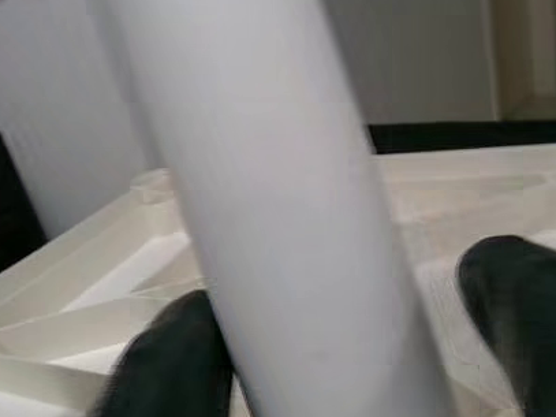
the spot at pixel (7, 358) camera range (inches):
10.6
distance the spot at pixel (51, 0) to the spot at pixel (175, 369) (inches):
33.6
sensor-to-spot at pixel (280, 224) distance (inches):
3.2
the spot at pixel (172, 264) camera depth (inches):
15.0
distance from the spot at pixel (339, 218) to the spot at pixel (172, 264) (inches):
12.3
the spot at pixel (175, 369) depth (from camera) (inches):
2.8
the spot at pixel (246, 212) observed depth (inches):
3.2
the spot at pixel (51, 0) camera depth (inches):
31.8
